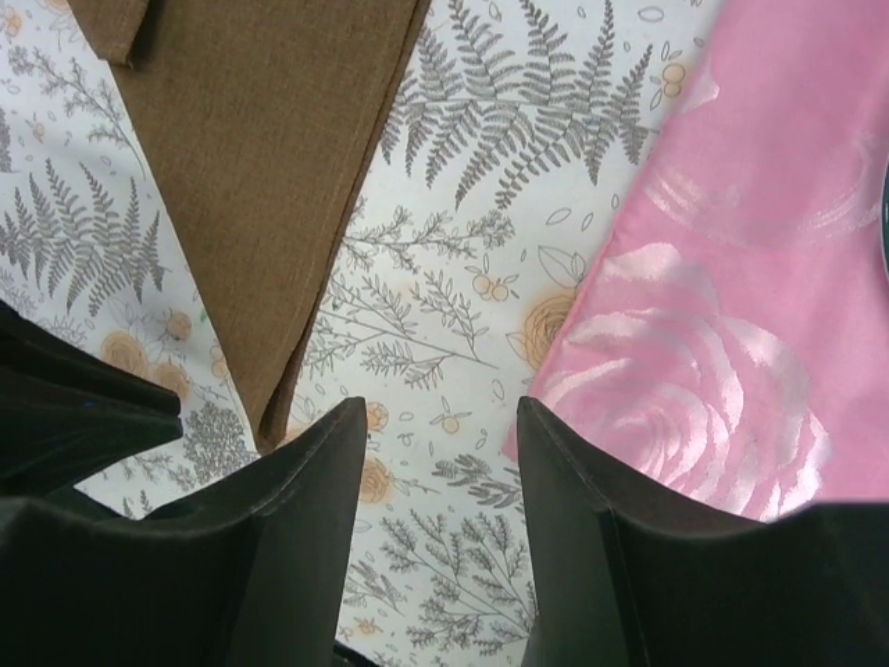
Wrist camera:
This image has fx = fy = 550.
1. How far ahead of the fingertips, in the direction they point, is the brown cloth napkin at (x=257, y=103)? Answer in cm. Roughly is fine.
21
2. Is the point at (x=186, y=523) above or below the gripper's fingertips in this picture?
below
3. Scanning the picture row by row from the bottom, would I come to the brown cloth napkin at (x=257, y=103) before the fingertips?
no
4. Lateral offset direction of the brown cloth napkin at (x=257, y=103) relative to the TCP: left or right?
left
